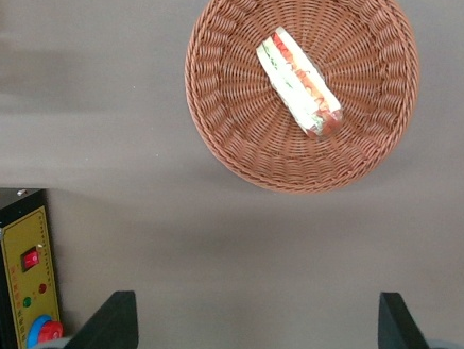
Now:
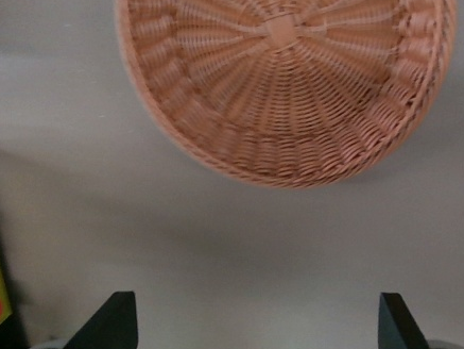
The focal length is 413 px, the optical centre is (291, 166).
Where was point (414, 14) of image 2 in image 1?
[390, 63]
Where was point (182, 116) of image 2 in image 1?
[229, 146]
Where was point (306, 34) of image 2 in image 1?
hidden
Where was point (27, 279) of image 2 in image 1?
[78, 308]
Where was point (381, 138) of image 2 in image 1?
[377, 149]
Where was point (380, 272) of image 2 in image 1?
[383, 262]
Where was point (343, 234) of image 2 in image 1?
[352, 233]
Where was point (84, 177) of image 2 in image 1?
[139, 207]
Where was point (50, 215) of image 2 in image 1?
[106, 244]
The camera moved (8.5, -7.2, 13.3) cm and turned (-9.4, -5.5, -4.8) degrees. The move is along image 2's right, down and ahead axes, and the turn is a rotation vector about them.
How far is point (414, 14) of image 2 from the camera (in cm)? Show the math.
Match in image 1: (390, 63)
Lens distortion: small
Corrected for the turn = (390, 63) rotated by (9.4, 5.5, 4.8) degrees = (452, -6)
Parallax in x = 452 - 414 = 38 px
Pixels from centre = 452 - 291 = 161 px
Depth = (focal length * move right - pixels from centre * move ahead) / parallax = (413 * 8.5 - 161 * 13.3) / 38 = (3510.5 - 2141.3) / 38 = 1369.2 / 38 = 36.0 cm
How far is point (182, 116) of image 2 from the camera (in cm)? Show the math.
Match in image 1: (229, 146)
Lens distortion: small
Corrected for the turn = (229, 146) rotated by (9.4, 5.5, 4.8) degrees = (273, 74)
Parallax in x = 273 - 182 = 91 px
Pixels from centre = 273 - 291 = -18 px
Depth = (focal length * move right - pixels from centre * move ahead) / parallax = (413 * 8.5 - (-18) * 13.3) / 91 = (3510.5 - (-239.4)) / 91 = 3749.9 / 91 = 41.2 cm
